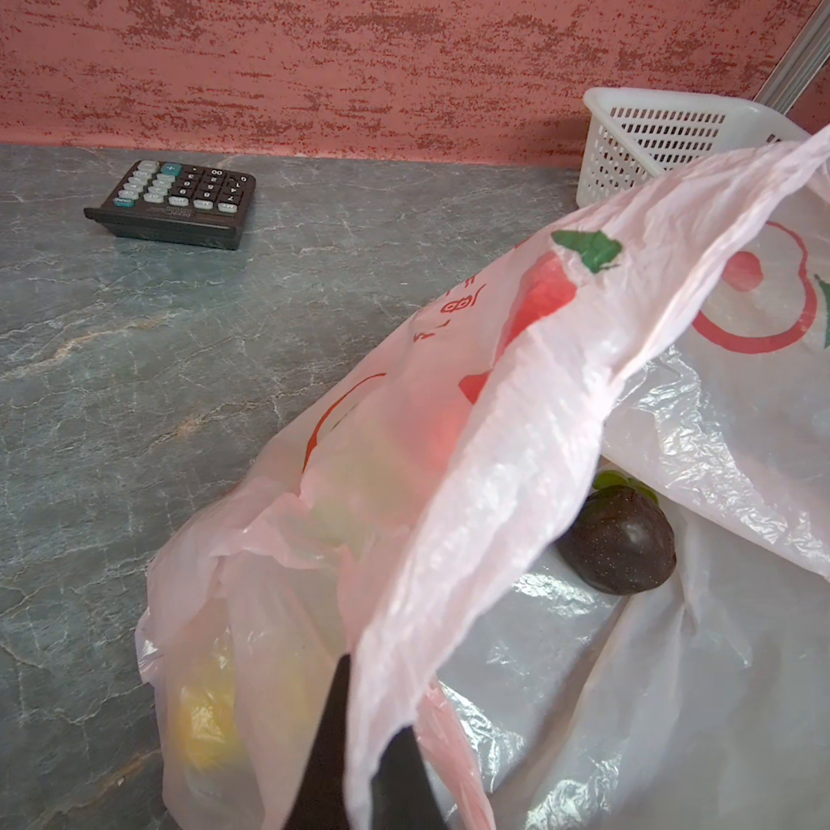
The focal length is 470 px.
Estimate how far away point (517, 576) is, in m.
0.08
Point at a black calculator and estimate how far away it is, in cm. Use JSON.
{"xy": [172, 203], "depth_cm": 41.8}
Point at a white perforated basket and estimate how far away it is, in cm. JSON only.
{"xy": [652, 131], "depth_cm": 54.2}
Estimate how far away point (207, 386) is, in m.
0.34
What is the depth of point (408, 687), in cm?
7.2
